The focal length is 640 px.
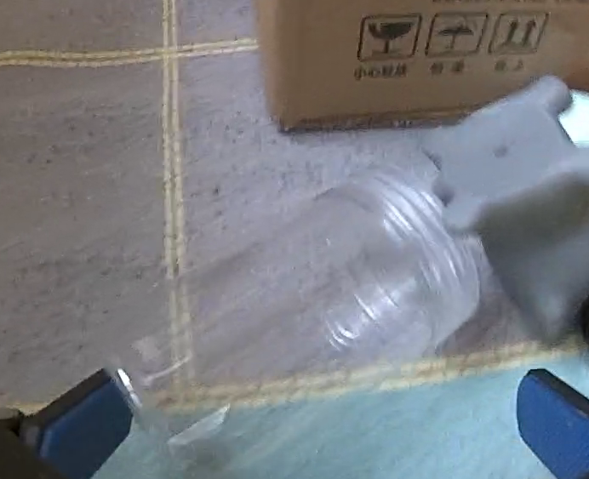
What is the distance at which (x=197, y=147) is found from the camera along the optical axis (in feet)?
0.746

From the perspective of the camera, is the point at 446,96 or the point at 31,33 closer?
the point at 446,96

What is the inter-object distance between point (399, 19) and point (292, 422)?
12.9 cm

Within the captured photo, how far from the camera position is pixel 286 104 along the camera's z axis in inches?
8.62

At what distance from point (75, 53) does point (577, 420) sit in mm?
236

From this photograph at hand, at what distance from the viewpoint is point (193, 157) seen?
22.5 cm

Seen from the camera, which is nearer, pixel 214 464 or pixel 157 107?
pixel 214 464

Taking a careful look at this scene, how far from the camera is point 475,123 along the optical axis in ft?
0.516

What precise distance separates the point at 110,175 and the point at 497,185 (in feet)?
0.443

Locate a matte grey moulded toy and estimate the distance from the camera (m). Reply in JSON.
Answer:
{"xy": [529, 208], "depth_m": 0.146}

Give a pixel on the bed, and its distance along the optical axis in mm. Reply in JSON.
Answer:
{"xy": [36, 166], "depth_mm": 219}

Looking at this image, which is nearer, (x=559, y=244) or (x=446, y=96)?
(x=559, y=244)

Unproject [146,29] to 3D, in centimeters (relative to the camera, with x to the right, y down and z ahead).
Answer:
(-6.5, -9.2, 26.3)

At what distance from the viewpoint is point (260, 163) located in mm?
225

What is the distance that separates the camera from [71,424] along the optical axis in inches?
4.12

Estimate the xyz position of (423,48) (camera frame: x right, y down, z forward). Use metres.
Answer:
(0.043, -0.065, 0.206)

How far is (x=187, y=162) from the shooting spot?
8.81 inches

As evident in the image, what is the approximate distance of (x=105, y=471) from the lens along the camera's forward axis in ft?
0.539

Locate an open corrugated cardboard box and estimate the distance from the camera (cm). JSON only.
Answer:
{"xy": [504, 38], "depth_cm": 20.7}

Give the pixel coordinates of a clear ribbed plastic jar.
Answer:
(351,285)
